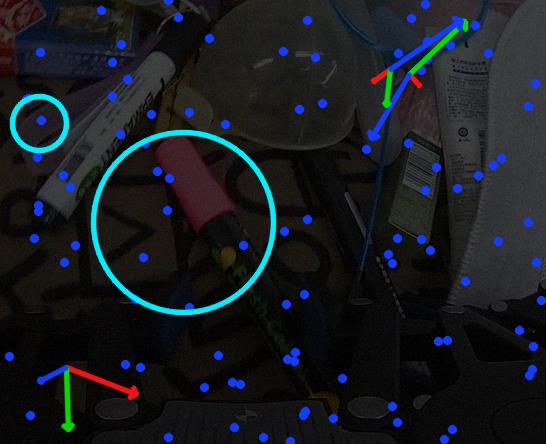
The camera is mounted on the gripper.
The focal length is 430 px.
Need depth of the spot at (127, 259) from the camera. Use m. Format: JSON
{"estimate_m": 0.163}
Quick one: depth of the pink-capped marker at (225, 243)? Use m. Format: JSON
{"estimate_m": 0.164}
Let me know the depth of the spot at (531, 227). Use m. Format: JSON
{"estimate_m": 0.189}
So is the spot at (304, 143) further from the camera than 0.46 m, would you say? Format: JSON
{"estimate": false}
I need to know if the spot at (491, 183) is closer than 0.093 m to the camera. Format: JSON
{"estimate": false}
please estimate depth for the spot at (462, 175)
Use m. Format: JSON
{"estimate_m": 0.195}
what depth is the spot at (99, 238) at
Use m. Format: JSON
{"estimate_m": 0.163}
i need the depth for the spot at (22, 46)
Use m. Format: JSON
{"estimate_m": 0.167}
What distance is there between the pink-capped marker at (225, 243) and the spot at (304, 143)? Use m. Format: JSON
{"estimate_m": 0.064}
